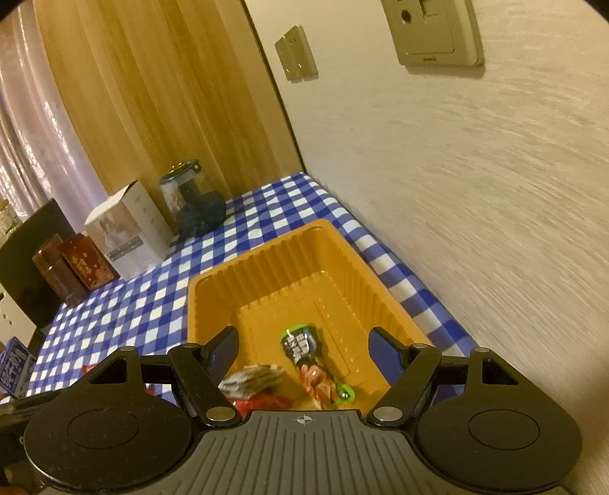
Query: Is point (120, 239) at less than 100 cm from the camera? Yes or no?
Result: Yes
Query: Is point (358, 307) at less than 10 cm from the camera? Yes or no?
Result: No
Query: Is point (220, 27) at less than 87 cm from the camera? Yes or no?
Result: Yes
Query: Is point (336, 69) at less than 43 cm from the camera? Yes or no?
Result: Yes
Query: Is point (520, 333) at less than 40 cm from the camera? Yes or no?
Result: Yes
Query: Is point (343, 385) at less than 40 cm from the camera? Yes or no?
Result: Yes
Query: What's the length of the vector from point (520, 333) to point (120, 239)? Give it in centimetres. No need to be exact.
Result: 71 cm
Query: Does the gap between the lens and point (212, 144) exceed 28 cm? Yes or no?
Result: Yes
